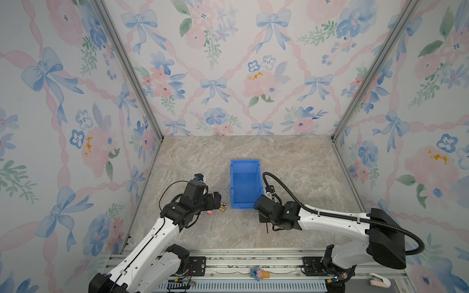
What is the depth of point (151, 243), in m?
0.47
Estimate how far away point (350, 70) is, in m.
0.91
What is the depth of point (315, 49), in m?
0.84
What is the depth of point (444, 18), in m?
0.60
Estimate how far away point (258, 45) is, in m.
0.84
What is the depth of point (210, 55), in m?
0.87
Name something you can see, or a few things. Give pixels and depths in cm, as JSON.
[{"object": "ice cream cone toy", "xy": [258, 273], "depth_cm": 71.3}, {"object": "small colourful cube toy", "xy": [223, 207], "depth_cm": 89.4}, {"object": "blue plastic bin", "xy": [246, 175], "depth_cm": 103.1}]
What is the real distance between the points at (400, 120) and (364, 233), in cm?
60.4
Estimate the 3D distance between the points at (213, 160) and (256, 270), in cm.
61.2
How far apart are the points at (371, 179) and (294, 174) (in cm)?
37.1
